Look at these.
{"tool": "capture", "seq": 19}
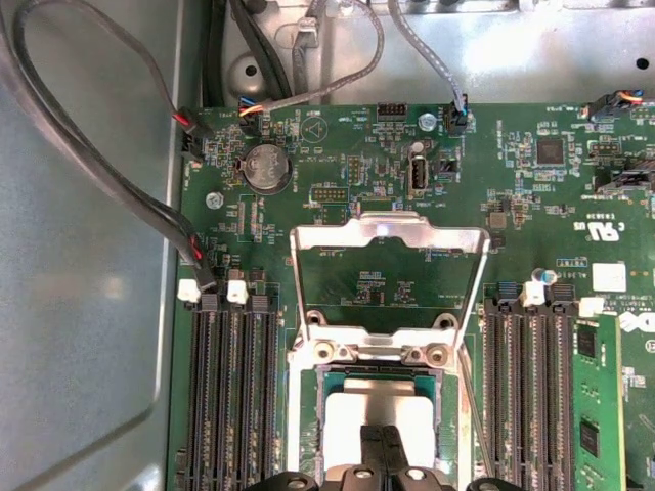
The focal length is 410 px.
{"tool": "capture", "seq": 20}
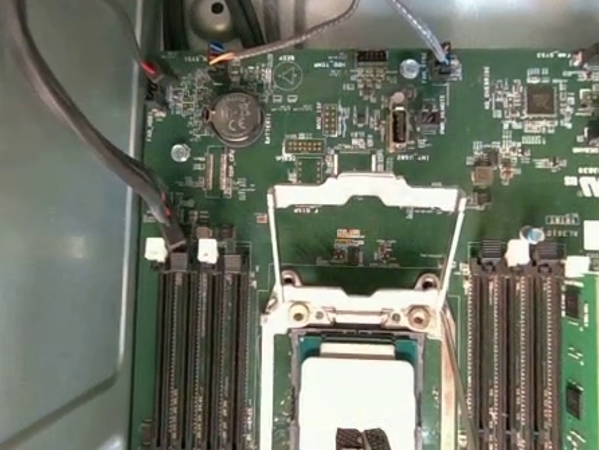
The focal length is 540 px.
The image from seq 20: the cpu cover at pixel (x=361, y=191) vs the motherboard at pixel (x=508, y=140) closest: the cpu cover
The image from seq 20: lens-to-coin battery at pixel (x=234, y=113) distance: 21.4 cm
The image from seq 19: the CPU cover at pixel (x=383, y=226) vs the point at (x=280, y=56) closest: the CPU cover at pixel (x=383, y=226)
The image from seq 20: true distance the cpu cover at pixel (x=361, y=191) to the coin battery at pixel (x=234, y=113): 7.6 cm
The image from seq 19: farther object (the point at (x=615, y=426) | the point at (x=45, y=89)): the point at (x=615, y=426)
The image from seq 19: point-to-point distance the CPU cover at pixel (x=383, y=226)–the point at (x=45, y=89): 9.3 cm
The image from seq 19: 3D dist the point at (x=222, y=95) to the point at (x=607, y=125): 17.7 cm
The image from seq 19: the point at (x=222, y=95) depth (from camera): 20.4 cm
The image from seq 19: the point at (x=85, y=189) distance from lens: 12.6 cm
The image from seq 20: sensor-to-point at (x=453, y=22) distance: 23.0 cm
